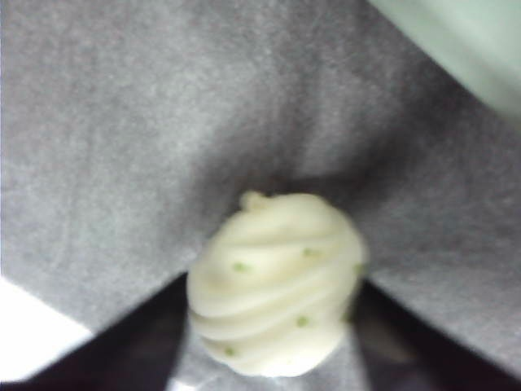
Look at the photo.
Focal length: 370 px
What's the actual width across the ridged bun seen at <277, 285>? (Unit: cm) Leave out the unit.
4.4
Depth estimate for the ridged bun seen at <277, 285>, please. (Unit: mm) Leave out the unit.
92
